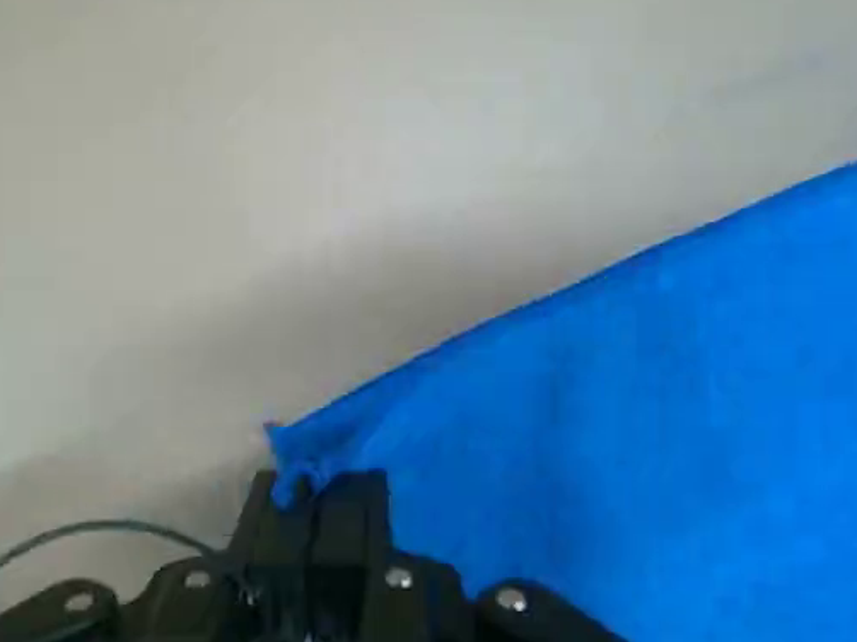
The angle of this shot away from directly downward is 7°.
